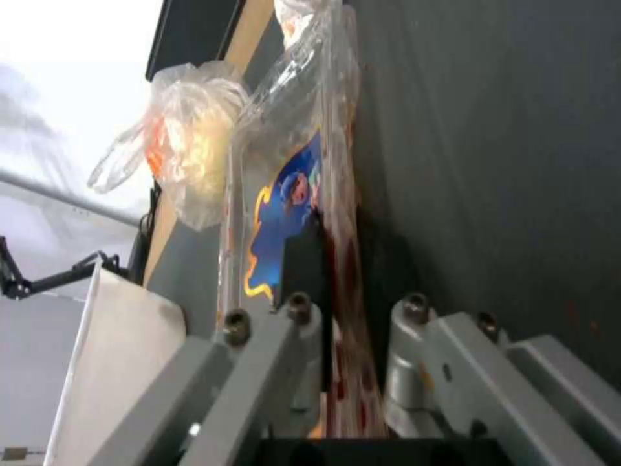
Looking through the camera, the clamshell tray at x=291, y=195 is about 6.3 in away.
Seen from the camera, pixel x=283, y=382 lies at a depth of 2.9 in.
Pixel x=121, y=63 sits 25.2 in from the camera.
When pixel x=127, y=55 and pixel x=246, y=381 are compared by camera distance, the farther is pixel x=127, y=55.
